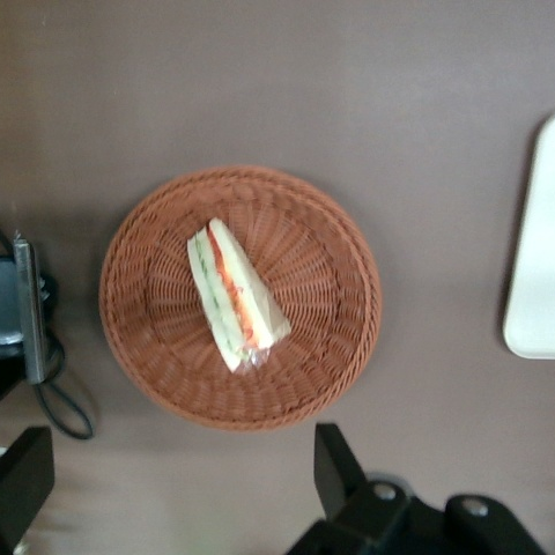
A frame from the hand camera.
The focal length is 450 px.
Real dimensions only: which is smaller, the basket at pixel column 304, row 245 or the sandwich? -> The sandwich.
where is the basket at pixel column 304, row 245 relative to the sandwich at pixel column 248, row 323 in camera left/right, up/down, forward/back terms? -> 61 mm to the right, 76 mm up and 76 mm forward.
